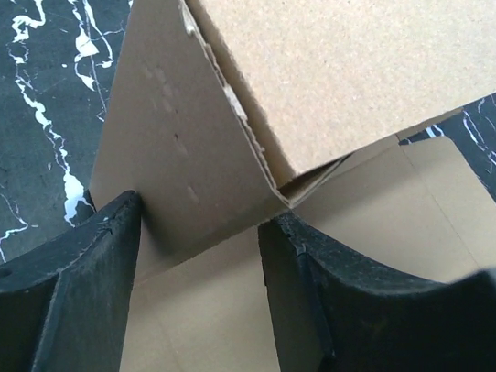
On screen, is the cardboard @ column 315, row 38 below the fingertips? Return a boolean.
False
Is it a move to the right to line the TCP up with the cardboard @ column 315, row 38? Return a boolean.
True
